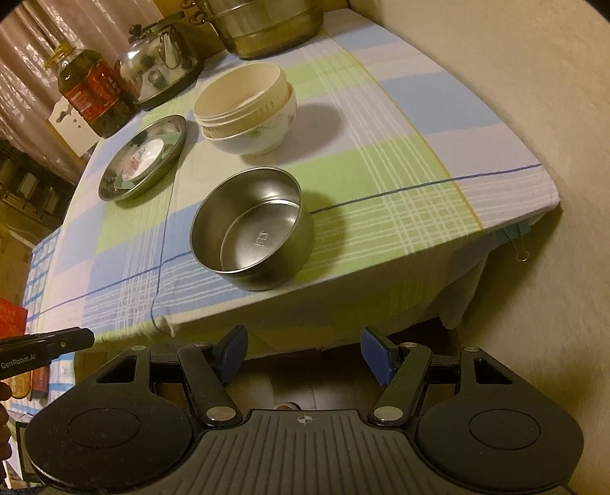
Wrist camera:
At what distance from the camera does pixel (69, 346) appear? [m] Just the number.
0.18
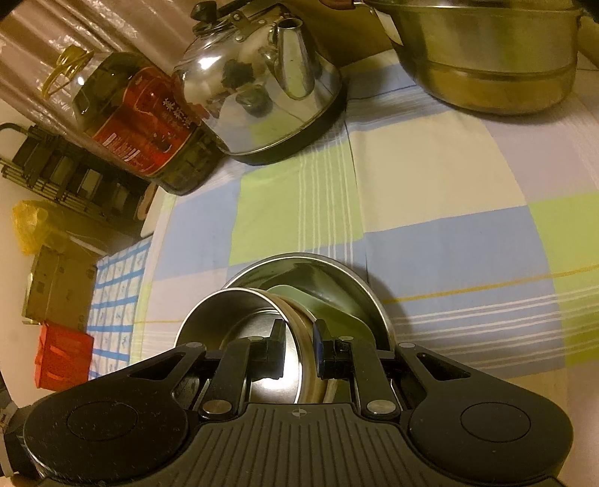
At what distance from the camera does pixel (233, 236) appear? [m] Just the number.
0.37
